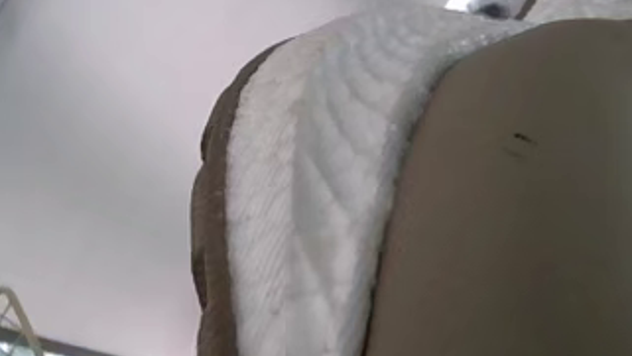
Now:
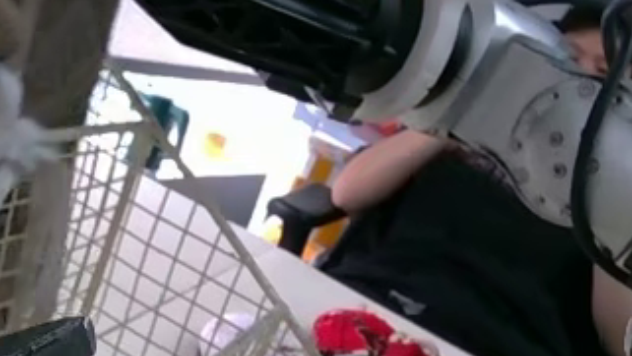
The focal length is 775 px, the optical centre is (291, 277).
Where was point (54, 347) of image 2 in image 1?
on the gripper
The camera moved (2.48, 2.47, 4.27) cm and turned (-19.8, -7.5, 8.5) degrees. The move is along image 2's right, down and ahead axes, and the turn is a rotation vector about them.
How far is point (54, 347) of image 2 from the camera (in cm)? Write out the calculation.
Match in image 1: it moves with the camera, so can't triangulate
Depth ≈ 8.7 cm
